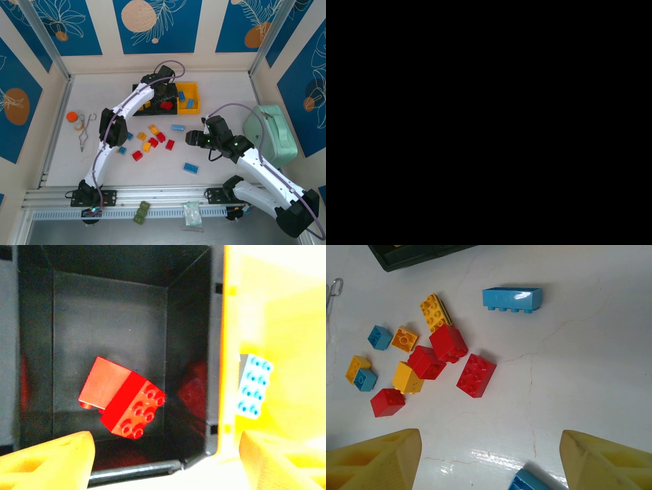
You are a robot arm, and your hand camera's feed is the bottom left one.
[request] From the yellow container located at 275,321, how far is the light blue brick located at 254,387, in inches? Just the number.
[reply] 3.0
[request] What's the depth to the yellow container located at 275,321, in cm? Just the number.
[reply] 21.7
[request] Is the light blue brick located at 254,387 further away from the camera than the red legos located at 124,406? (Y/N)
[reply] Y
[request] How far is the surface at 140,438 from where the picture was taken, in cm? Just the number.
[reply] 18.6
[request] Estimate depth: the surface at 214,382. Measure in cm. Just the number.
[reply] 12.7
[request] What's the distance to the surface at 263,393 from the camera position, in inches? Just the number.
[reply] 8.3
